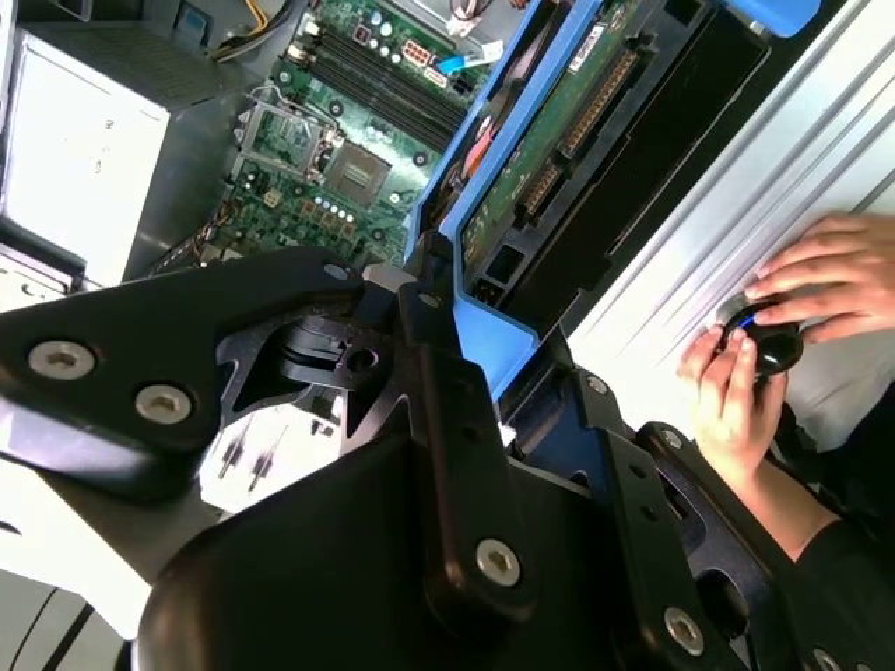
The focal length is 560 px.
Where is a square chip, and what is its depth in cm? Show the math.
Location: (355, 174)
Opposite edges: (334, 160), (380, 188)
Span in pixels = √((380 - 334)² + (188 - 160)²) = 54 px
Physical span ≈ 4.2 cm
Distance from the camera = focal length × physical span / span in pixels = 560 × 4.2 / 54 = 43.6 cm
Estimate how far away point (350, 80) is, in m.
0.411
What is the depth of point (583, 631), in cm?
7.0
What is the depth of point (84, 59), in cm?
29.3
